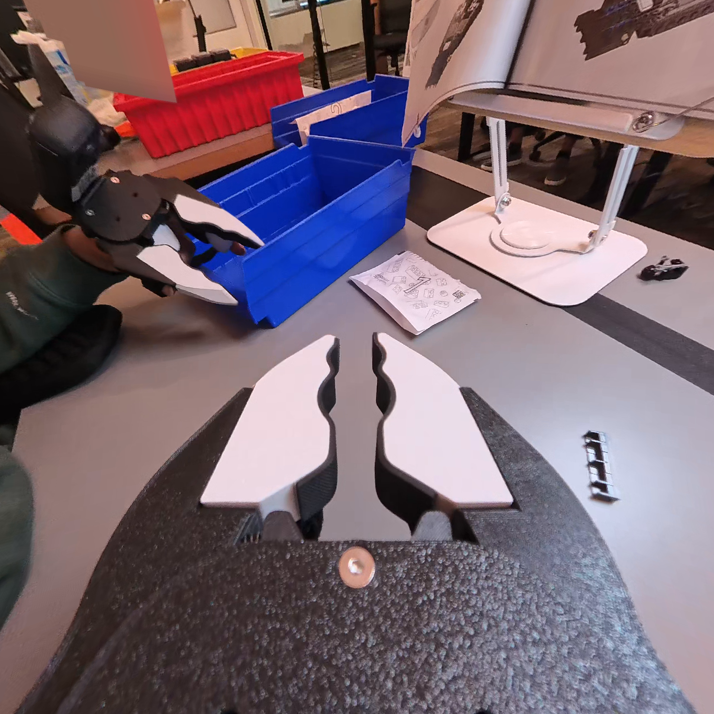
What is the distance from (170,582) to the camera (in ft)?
0.157

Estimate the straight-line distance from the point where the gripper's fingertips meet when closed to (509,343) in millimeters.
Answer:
220

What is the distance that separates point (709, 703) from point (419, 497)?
22.8 centimetres

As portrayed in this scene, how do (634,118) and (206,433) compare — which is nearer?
(206,433)

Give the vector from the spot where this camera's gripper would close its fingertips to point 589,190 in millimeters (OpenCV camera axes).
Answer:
(1275, -904, 1497)

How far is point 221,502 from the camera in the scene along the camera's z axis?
0.063 m

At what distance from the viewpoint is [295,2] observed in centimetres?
498.7

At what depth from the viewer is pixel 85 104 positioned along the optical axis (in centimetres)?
90.8

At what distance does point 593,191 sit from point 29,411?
2304 mm

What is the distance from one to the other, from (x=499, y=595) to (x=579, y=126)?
1.093 feet

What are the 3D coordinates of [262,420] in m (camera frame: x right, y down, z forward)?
(-0.026, 0.018, 0.083)

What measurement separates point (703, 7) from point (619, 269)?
0.713 ft

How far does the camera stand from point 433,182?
0.546 meters

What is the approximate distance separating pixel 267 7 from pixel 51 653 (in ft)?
24.417

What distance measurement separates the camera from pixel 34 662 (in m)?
0.196

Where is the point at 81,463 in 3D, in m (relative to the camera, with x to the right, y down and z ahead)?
(-0.263, 0.101, 0.285)

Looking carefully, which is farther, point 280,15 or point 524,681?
point 280,15

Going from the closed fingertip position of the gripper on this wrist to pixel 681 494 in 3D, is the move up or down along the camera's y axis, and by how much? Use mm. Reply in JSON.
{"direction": "down", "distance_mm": 101}

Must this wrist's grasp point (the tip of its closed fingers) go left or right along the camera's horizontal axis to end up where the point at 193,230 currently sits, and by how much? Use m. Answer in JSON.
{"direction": "left", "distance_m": 0.170}

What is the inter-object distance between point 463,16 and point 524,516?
1.285 ft

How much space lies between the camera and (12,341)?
336mm

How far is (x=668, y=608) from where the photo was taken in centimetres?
17.0

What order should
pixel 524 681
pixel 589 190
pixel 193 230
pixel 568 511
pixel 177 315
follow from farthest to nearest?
pixel 589 190
pixel 177 315
pixel 193 230
pixel 568 511
pixel 524 681

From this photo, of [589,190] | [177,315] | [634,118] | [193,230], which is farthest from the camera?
[589,190]

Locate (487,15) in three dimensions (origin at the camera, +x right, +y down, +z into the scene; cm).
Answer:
(10.7, -28.0, 24.6)

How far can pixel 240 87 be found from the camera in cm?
66.6

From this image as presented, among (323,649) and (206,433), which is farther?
(206,433)
